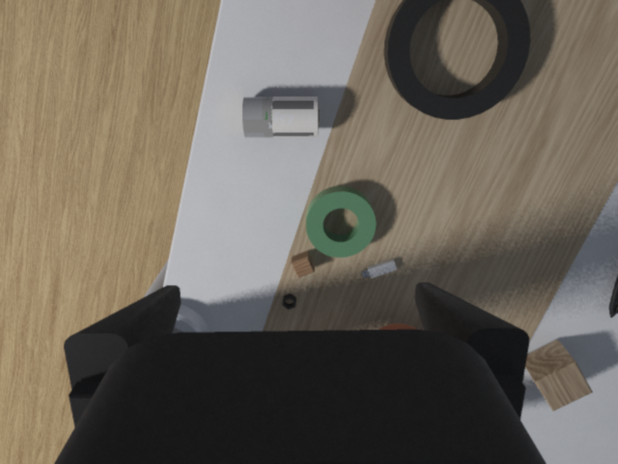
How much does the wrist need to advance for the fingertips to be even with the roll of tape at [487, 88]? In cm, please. 27.1
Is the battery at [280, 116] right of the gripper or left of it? left
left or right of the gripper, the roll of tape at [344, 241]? right
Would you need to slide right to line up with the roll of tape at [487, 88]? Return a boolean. True
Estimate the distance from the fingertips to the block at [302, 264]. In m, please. 0.304
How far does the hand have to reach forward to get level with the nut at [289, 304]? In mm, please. 298
